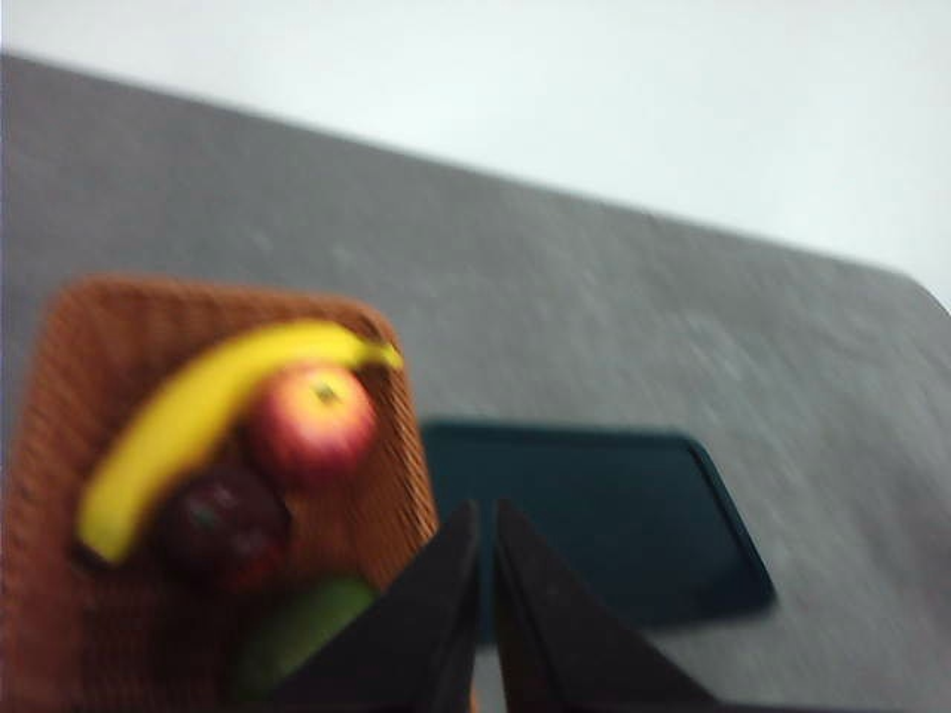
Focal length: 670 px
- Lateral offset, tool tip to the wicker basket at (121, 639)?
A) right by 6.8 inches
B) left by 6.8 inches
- B
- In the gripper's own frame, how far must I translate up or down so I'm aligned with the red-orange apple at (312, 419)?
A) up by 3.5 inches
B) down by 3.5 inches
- B
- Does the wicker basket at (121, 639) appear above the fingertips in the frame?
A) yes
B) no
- B
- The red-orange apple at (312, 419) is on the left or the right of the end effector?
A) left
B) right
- A
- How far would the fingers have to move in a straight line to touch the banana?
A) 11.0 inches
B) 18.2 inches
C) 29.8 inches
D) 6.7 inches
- A
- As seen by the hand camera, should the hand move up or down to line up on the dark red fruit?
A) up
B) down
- B
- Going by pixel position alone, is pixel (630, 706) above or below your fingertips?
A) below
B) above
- A
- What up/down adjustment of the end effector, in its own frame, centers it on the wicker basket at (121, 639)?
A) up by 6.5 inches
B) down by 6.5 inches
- B
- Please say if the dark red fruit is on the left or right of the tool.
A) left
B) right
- A
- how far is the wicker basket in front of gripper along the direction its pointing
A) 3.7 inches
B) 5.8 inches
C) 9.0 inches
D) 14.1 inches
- B
